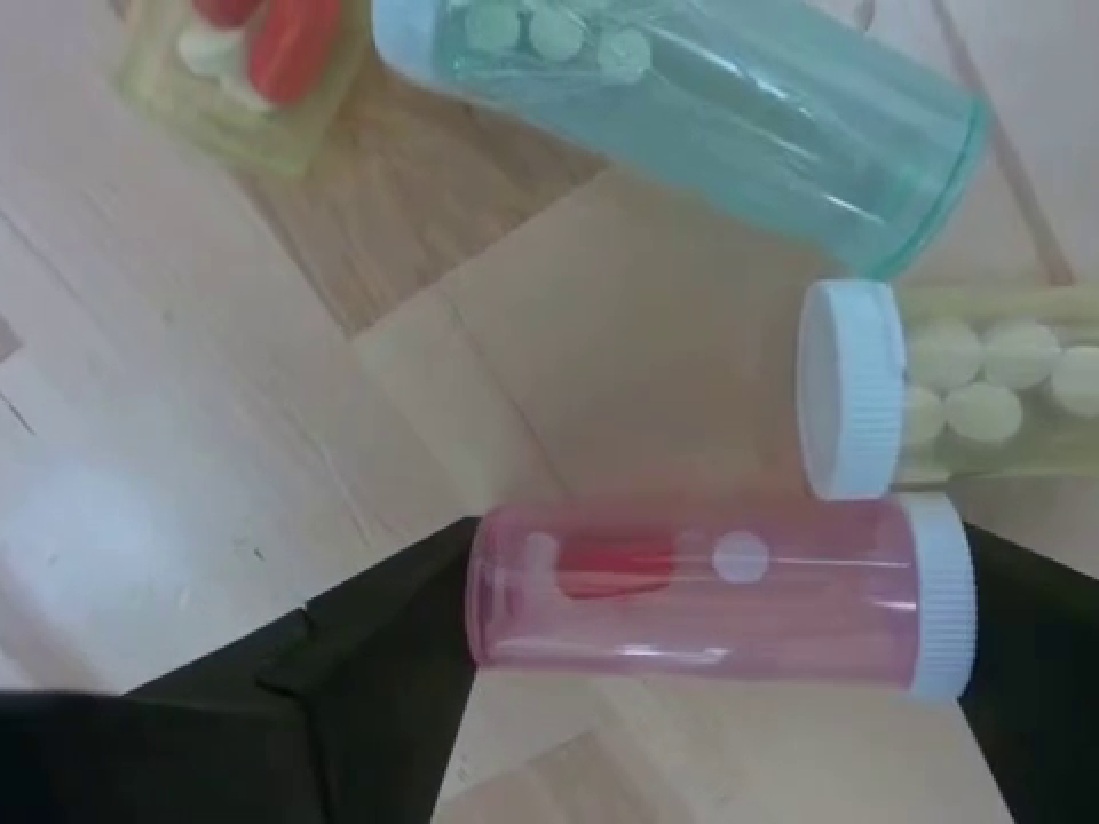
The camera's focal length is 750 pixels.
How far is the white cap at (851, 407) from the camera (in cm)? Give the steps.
Real size ≈ 2.5 cm
Endpoints: (851, 280), (851, 497)
Apparent size = 497 - 280 = 217 px
Distance = focal length * real size / apparent size = 750 * 2.5 / 217 = 8.6 cm
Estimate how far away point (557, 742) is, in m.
0.126
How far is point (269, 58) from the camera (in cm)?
9.0
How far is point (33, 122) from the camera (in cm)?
10.2
